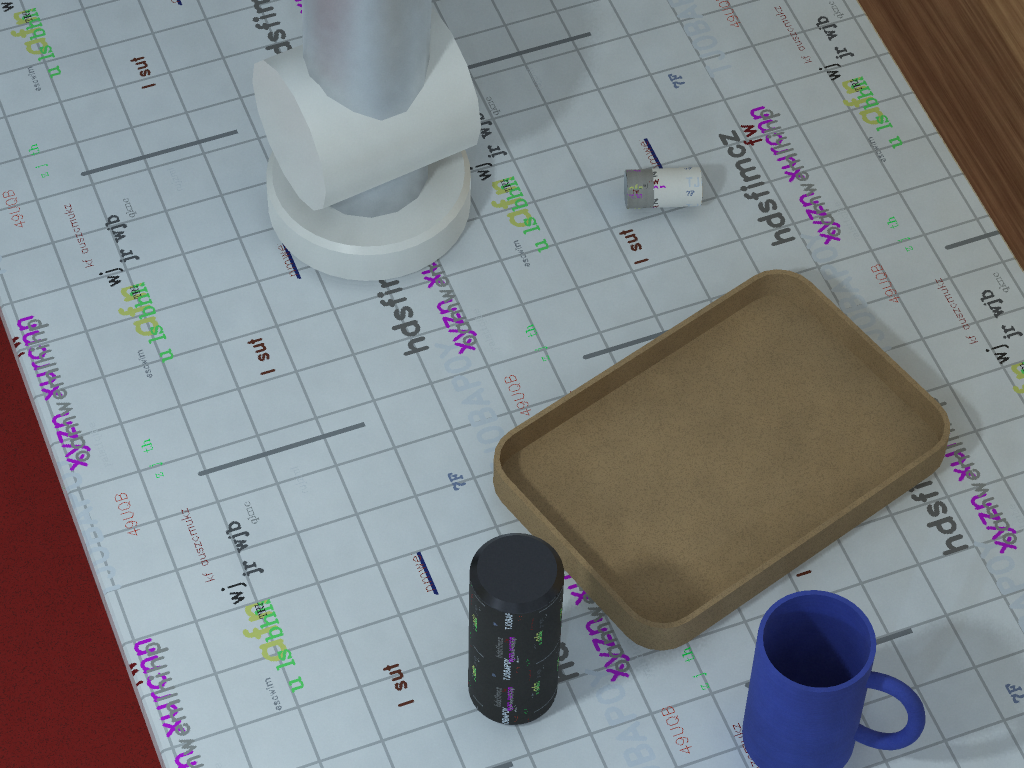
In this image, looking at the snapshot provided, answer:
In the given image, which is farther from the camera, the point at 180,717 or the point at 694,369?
the point at 694,369

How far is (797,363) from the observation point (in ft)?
6.271

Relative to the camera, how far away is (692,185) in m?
1.970

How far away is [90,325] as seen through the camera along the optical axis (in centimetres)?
192.3

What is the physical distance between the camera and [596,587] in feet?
5.881

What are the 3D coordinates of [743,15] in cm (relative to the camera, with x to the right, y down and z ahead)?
(16.3, -25.9, 209.2)

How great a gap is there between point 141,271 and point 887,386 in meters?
0.491

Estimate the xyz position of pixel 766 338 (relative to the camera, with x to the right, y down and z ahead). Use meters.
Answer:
(0.164, -0.029, 1.923)

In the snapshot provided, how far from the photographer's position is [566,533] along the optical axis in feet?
6.011

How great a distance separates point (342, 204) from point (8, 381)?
0.832 m

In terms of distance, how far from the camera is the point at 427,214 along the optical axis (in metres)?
1.937

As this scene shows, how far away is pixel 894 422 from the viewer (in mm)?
1886

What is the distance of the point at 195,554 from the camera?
1822 mm

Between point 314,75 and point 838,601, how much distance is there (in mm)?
467

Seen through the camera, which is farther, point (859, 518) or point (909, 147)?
point (909, 147)

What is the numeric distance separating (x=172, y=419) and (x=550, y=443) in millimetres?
239

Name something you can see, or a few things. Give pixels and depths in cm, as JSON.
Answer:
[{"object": "mug", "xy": [819, 658], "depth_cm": 174.1}, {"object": "can", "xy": [514, 627], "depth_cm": 166.2}]

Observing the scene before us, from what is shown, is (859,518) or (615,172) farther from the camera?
(615,172)
